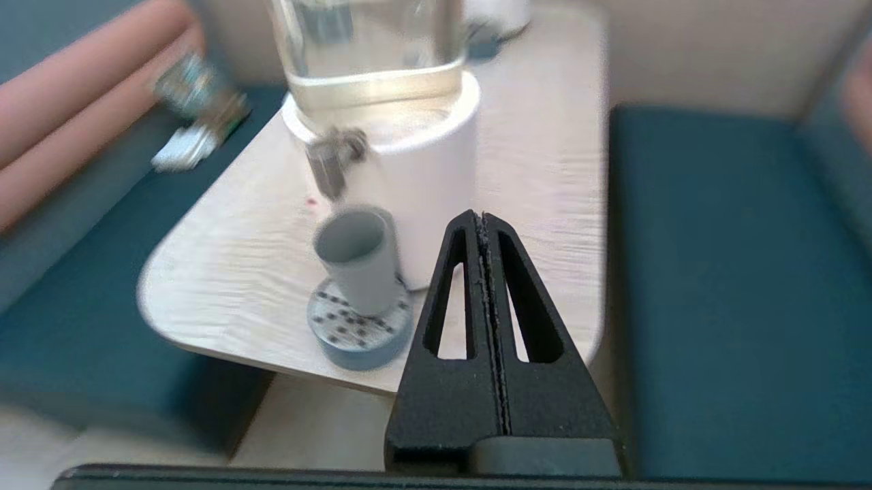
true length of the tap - 57 millimeters
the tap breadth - 40 millimeters
